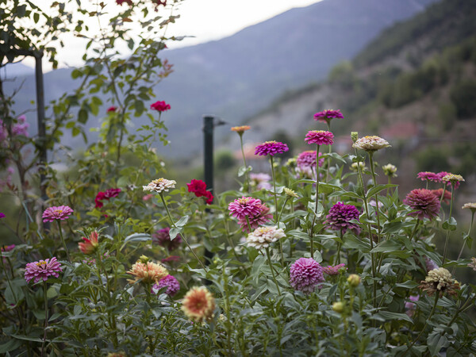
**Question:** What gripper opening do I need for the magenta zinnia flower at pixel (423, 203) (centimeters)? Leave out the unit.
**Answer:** 7.8

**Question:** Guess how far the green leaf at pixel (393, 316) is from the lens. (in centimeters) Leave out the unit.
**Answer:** 93.4

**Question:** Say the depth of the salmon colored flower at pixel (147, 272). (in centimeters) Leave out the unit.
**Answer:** 92.3

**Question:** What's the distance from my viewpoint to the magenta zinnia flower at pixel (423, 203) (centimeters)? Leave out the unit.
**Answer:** 102.9

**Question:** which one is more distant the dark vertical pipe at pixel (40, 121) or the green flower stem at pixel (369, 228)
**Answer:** dark vertical pipe

